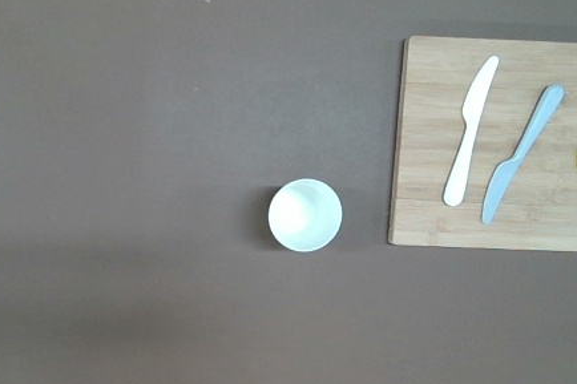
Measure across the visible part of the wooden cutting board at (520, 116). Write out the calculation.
True span ≈ 23.6 cm
Edges: (515, 247), (523, 42)
Span in the image = √((523 - 515)² + (247 - 42)²) = 205 px
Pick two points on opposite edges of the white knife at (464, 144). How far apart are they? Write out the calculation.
True span ≈ 16.9 cm
Edges: (449, 205), (487, 60)
Span in the image = √((487 - 449)² + (205 - 60)²) = 150 px
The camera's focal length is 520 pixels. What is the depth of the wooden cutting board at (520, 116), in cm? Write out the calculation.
Depth = focal length · true span / span in the image = 520 · 23.6 / 205 = 59.9 cm
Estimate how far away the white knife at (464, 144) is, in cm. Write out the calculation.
Depth = focal length · true span / span in the image = 520 · 16.9 / 150 = 58.6 cm
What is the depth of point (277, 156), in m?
0.607
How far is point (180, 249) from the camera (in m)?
0.621
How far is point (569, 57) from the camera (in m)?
0.581
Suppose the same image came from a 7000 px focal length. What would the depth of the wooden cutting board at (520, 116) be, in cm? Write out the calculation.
Depth = focal length · true span / span in the image = 7000 · 23.6 / 205 = 805.9 cm
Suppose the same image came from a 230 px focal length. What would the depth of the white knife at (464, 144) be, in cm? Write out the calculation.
Depth = focal length · true span / span in the image = 230 · 16.9 / 150 = 25.9 cm
